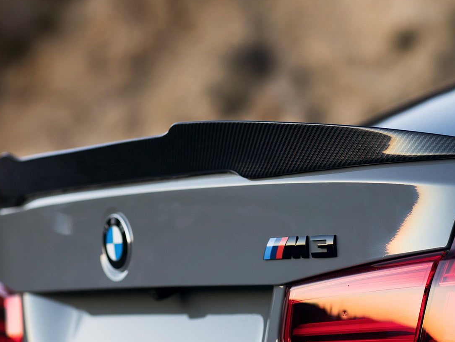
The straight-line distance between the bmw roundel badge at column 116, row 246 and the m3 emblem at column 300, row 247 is 28 cm.
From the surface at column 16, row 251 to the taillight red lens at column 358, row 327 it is 57 cm.
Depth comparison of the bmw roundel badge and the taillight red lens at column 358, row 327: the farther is the bmw roundel badge.
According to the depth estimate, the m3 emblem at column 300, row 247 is 115 cm from the camera.
